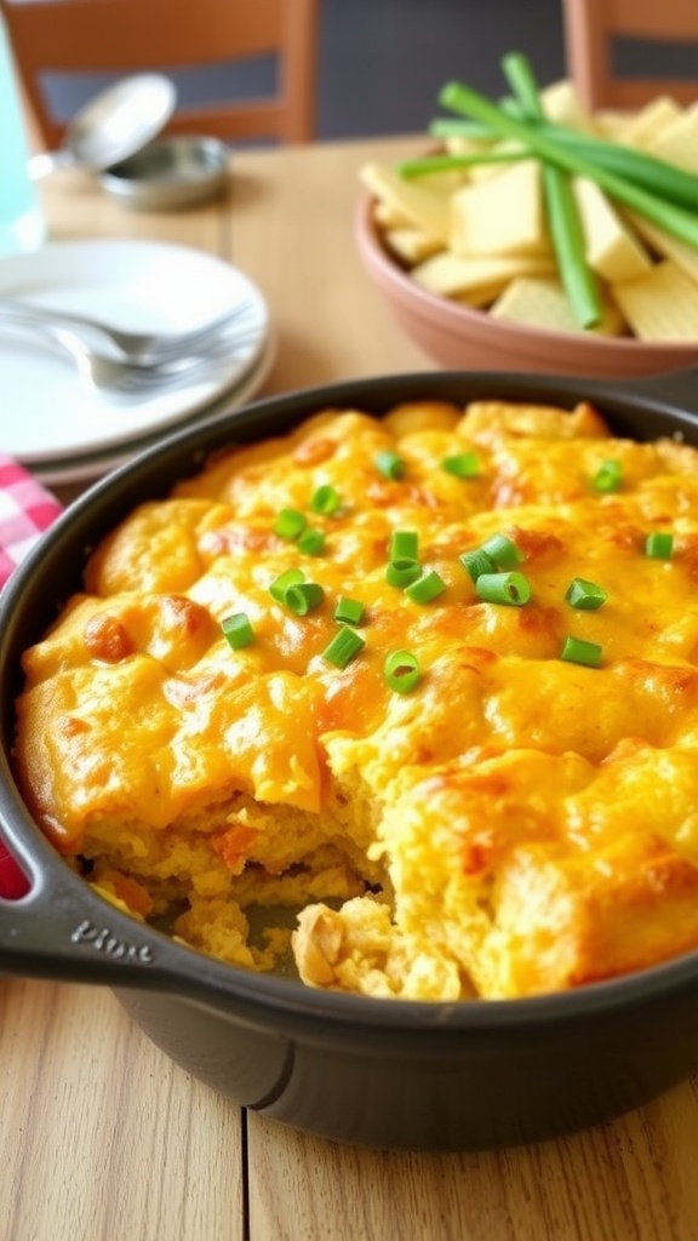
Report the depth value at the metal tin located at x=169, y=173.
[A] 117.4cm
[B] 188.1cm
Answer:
A
